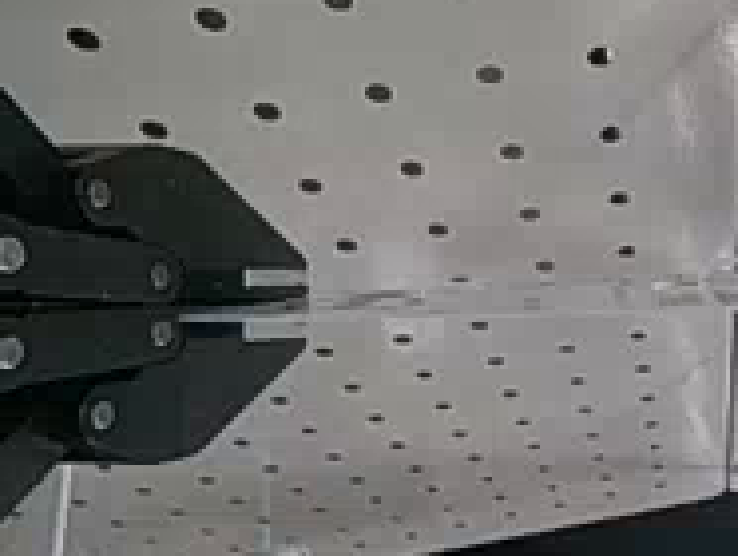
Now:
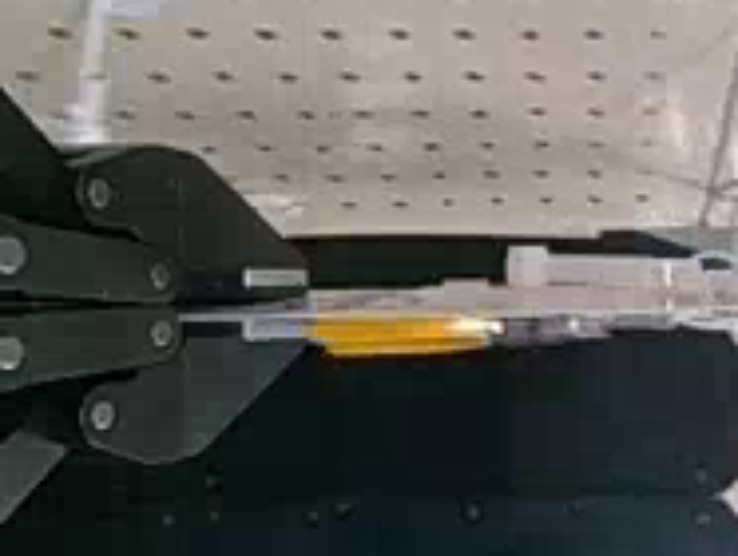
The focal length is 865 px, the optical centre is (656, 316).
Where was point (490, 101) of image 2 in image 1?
[482, 445]
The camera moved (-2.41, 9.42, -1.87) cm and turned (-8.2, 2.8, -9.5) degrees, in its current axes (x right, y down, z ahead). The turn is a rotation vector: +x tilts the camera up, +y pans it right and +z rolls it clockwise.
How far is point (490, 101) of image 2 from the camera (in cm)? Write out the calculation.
Match in image 1: (482, 445)
Lens distortion: small
Corrected for the turn = (482, 445) rotated by (8.2, -2.8, 9.5) degrees = (431, 288)
Shift in y = 288 - 101 = 187 px
Pixels from centre = 288 - 316 = -28 px
Depth = (focal length * move down - pixels from centre * move ahead) / shift = (865 * 9.42 - (-28) * (-1.87)) / 187 = (8148.3 - 52.36) / 187 = 8095.94 / 187 = 43.3 cm
